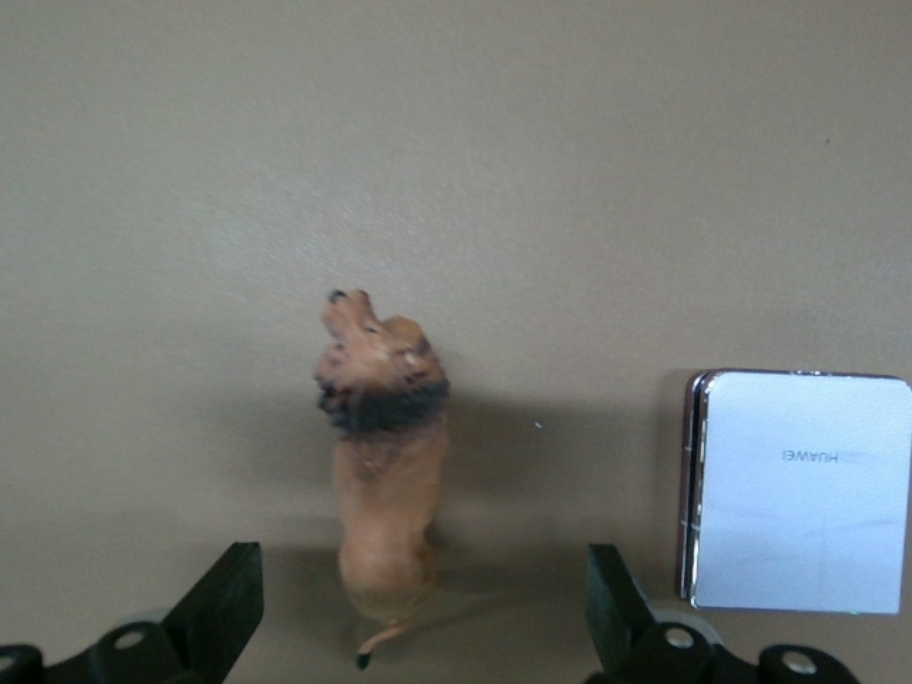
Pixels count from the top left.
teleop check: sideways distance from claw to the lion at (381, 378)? 0.009 metres to the left
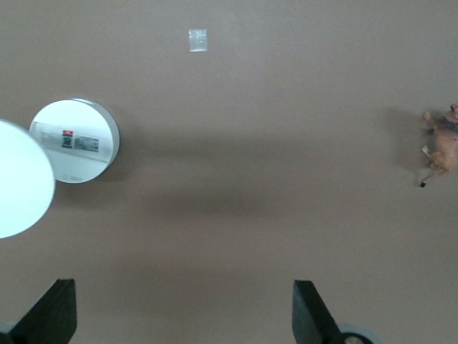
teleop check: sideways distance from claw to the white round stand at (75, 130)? 0.174 metres to the left
